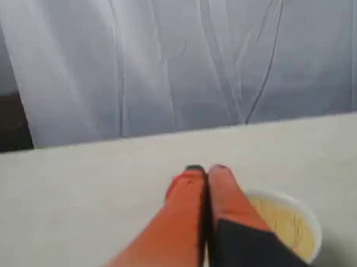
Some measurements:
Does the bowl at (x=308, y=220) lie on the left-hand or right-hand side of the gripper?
right
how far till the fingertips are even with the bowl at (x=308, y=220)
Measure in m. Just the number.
0.208
